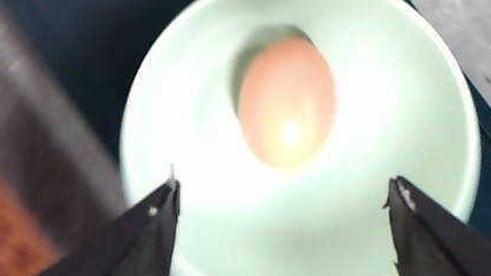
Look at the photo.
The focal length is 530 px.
Query: Looking at this image, is the brownish-pink egg too wide for a gripper whose fingers open to 0.03 metres? (Y/N)
Result: Y
Query: Looking at the frame, which way is the brownish-pink egg from the bowl seen at (282, 249), up or down?
Result: up
